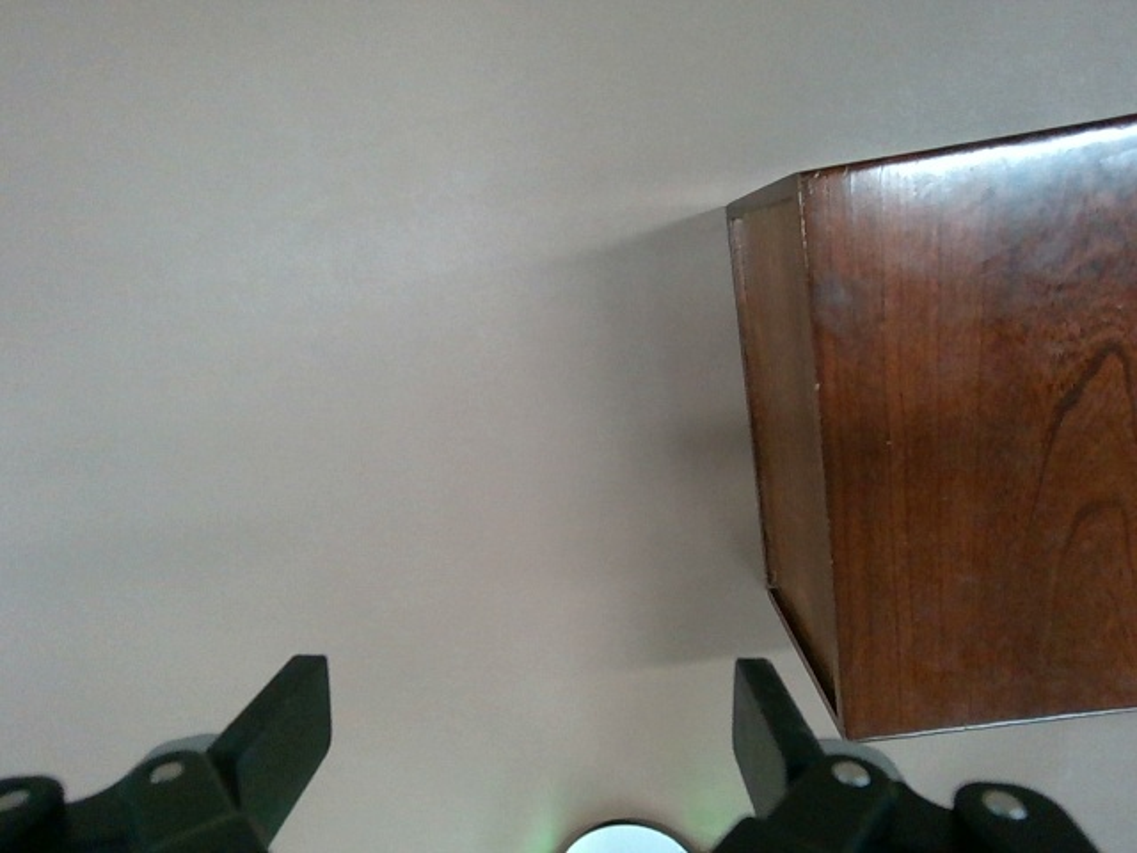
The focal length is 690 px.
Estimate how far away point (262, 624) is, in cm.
66.7
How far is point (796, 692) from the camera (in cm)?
66.2
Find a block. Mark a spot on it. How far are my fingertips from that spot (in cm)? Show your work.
Where the fingertips would meet: pixel (530, 694), depth ≈ 16.4 cm
Block: pixel (937, 301), depth ≈ 36.8 cm
Ahead = object depth - fingertip depth = 36.8 - 16.4 = 20.4 cm
Right of the fingertips ≈ 20.5 cm
Down from the fingertips ≈ -13.4 cm
Distance = √(ahead² + right² + down²) = √(20.4² + 20.5² + (-13.4)²) = 31.9 cm
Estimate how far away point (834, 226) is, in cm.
36.1
